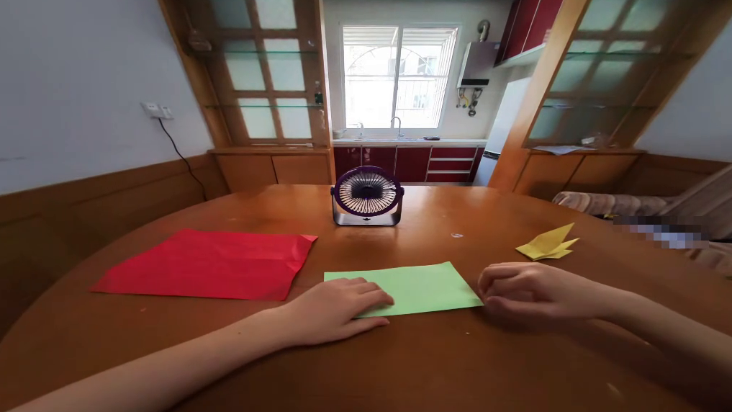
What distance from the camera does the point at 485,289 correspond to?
0.283m

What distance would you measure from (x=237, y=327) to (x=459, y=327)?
24.5 centimetres

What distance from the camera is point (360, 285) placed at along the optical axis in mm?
261

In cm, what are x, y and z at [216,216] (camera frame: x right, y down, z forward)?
(-39.7, 4.0, 60.5)

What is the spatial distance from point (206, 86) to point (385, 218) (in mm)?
1968

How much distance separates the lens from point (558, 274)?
243 millimetres

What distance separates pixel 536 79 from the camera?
69.59 inches

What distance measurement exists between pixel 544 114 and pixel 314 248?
7.111 feet

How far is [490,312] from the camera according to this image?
0.276 meters

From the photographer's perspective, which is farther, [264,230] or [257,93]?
[257,93]

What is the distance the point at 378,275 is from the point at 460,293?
0.391 ft

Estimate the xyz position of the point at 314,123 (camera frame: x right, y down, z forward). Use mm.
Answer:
(-394, -822, 1878)

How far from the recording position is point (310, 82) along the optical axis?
173.5 centimetres

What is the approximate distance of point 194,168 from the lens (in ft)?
5.130

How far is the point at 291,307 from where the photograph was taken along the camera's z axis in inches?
8.82

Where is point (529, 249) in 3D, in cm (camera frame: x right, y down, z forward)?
(30.8, 11.0, 42.6)

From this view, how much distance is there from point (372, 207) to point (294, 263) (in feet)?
0.793

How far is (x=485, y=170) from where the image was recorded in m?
2.702

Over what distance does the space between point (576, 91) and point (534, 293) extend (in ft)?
7.618
